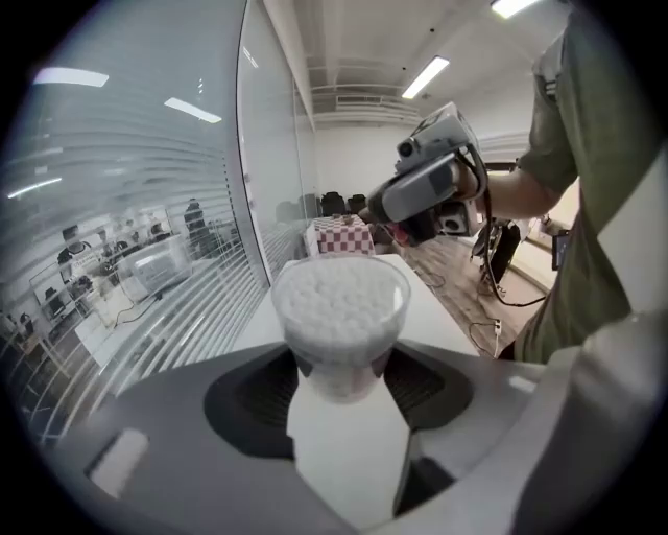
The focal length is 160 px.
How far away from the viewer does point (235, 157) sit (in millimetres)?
407

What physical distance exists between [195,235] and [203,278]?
10.2 cm

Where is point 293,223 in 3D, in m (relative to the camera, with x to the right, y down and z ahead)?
(-0.304, -0.322, 1.122)

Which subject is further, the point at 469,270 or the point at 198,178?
the point at 469,270

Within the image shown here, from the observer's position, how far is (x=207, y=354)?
0.268 meters

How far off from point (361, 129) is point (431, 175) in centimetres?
402.0

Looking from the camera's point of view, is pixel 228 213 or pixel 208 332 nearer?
pixel 208 332

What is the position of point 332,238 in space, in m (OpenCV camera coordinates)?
(-0.022, -0.249, 1.394)

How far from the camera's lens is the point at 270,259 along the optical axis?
27.07 inches

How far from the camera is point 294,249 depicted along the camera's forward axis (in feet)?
3.613

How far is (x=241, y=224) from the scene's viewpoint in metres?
0.483

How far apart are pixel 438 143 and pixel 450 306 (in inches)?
68.13

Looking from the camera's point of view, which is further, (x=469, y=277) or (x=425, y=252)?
(x=425, y=252)

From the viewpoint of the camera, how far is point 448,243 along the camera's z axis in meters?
2.782

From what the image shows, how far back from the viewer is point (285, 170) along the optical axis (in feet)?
3.083

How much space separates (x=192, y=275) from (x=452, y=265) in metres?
2.727

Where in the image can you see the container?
(339, 312)

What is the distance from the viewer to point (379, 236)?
6.407ft
